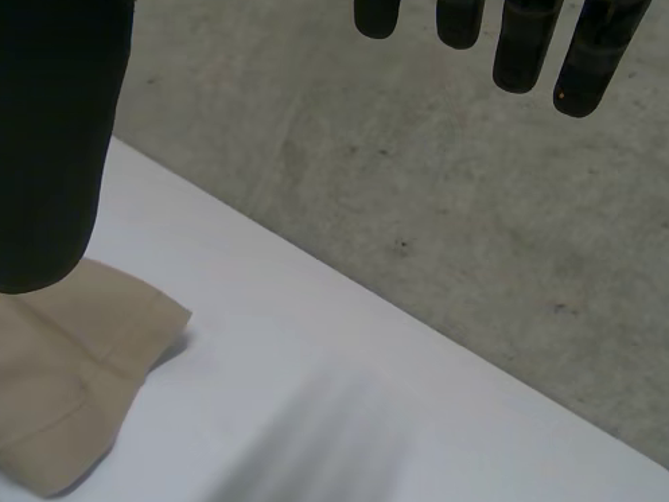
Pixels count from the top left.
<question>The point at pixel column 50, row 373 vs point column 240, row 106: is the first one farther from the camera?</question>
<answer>No.</answer>
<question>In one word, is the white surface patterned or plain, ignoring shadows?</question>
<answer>Plain</answer>
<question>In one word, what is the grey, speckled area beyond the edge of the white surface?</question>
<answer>Floor</answer>
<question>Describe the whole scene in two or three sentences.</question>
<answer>A piece of tan fabric lies on a smooth white surface at the lower left, with a grey, speckled floor beyond the edge. Dark gripper parts come into view at the top and left, and a soft striped shadow falls on the white surface.</answer>
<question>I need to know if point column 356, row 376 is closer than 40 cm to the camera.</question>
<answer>No.</answer>
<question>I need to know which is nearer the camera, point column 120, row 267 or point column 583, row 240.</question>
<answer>point column 120, row 267</answer>
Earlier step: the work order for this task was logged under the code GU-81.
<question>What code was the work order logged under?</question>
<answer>The work order was logged under the code GU-81.</answer>
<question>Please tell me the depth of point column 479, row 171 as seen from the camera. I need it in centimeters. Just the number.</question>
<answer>62.0</answer>
